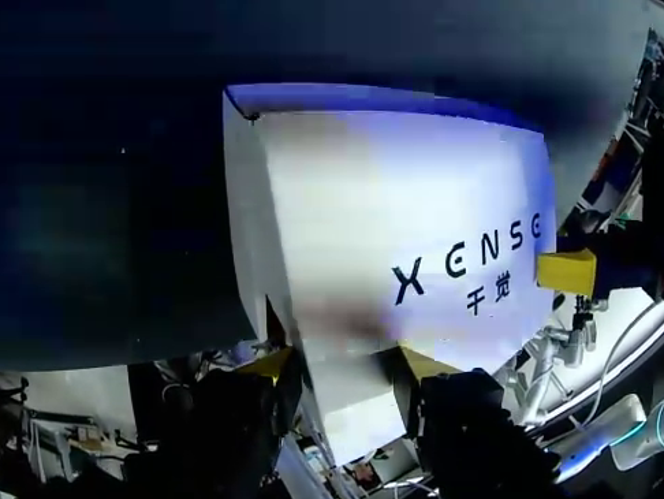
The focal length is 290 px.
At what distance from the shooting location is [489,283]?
0.428 feet

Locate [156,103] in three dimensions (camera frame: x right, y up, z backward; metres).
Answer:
(-0.074, 0.060, -0.093)

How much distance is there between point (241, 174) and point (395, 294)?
0.077 meters

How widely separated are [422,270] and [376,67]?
0.102m

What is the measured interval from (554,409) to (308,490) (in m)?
5.575

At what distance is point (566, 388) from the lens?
4.286 ft

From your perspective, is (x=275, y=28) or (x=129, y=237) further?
(x=129, y=237)

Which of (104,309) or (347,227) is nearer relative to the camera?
(347,227)

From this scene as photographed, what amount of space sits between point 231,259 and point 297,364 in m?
0.087

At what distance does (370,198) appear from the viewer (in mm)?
98

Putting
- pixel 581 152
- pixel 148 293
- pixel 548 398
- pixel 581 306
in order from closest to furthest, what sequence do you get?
1. pixel 148 293
2. pixel 581 152
3. pixel 581 306
4. pixel 548 398

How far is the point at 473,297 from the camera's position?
12.8 centimetres

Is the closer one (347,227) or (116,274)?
(347,227)

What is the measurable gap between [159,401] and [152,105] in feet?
4.710

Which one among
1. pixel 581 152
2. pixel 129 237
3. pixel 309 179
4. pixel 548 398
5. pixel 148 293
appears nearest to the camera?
pixel 309 179

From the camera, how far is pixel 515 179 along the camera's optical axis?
0.126 m

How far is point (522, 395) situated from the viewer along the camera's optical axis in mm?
1206

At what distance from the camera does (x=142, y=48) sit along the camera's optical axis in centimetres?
7.3

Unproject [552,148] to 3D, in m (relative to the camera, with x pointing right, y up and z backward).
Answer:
(0.265, 0.123, -0.258)

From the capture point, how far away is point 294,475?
2.356ft

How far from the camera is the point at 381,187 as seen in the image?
9.9cm

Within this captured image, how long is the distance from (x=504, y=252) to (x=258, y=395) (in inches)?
5.15

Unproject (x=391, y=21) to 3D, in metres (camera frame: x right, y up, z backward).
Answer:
(0.027, 0.112, -0.107)
